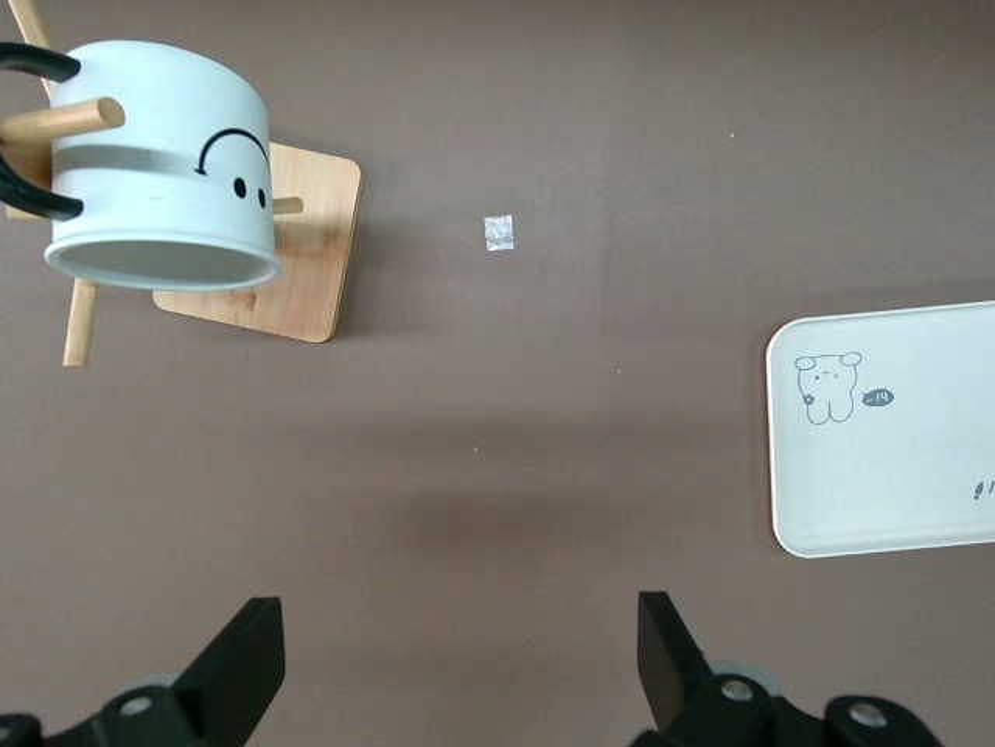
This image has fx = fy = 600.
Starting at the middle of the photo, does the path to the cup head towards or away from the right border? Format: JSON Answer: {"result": "away from"}
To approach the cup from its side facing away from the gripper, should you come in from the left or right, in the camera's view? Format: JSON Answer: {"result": "left"}
